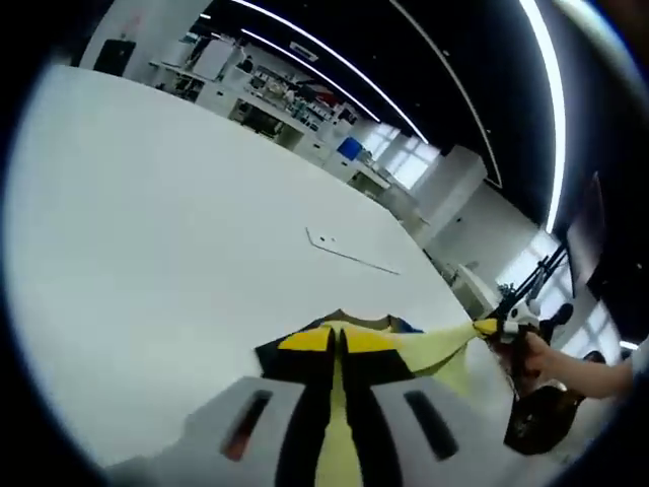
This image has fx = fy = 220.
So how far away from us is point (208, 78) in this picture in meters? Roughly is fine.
Approximately 1.3 m.
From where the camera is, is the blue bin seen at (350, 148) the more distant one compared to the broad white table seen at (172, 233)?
Yep.
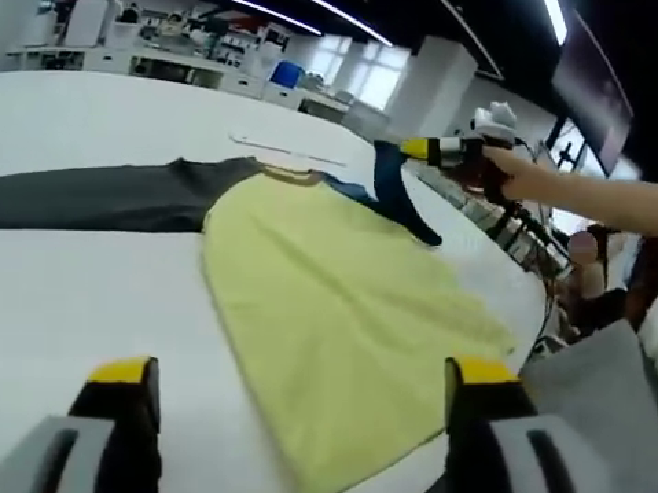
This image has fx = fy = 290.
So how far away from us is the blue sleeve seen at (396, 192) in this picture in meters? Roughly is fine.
Approximately 0.5 m.
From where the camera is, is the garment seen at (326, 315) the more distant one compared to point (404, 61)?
Nope.
